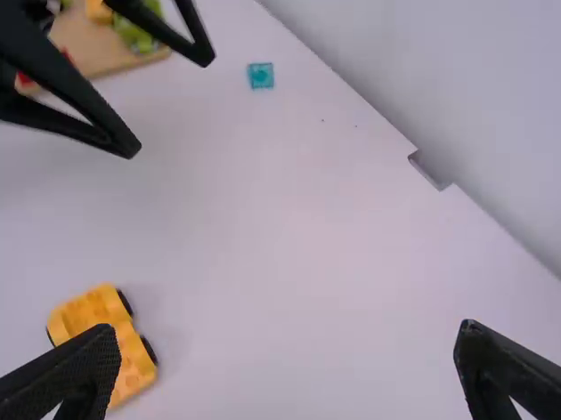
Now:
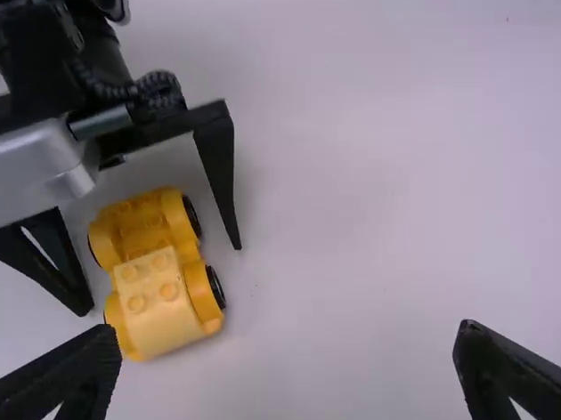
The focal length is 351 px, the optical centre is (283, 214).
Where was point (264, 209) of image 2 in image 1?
[175, 285]
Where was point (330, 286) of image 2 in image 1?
[229, 329]
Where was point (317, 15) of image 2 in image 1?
[192, 134]
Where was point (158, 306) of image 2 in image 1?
hidden
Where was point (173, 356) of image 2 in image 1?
[125, 406]
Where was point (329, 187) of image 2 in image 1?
[219, 261]
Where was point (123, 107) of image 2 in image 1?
moved
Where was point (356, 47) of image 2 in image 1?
[223, 156]
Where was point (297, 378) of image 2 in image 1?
[216, 396]
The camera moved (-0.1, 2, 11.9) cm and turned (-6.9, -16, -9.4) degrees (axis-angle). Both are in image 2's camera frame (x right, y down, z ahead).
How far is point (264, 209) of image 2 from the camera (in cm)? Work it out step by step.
Match in image 1: (175, 285)
Lens distortion: small
With the camera's turn undone = (175, 285) rotated by (6.9, 16, 9.4) degrees = (271, 230)
Parallax in y = 230 - 209 = 21 px
Pixels from centre = 230 - 214 = 16 px
Depth = (focal length * move down - pixels from centre * move ahead) / parallax = (351 * 2 - 16 * 11.9) / 21 = (702 - 190.4) / 21 = 511.6 / 21 = 24.4 cm
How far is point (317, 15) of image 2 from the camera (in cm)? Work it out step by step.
Match in image 1: (192, 134)
Lens distortion: small
With the camera's turn undone = (192, 134) rotated by (6.9, 16, 9.4) degrees = (308, 85)
Parallax in y = 85 - 15 = 70 px
Pixels from centre = 85 - 214 = -129 px
Depth = (focal length * move down - pixels from centre * move ahead) / parallax = (351 * 2 - (-129) * 11.9) / 70 = (702 - (-1535.1)) / 70 = 2237.1 / 70 = 32.0 cm
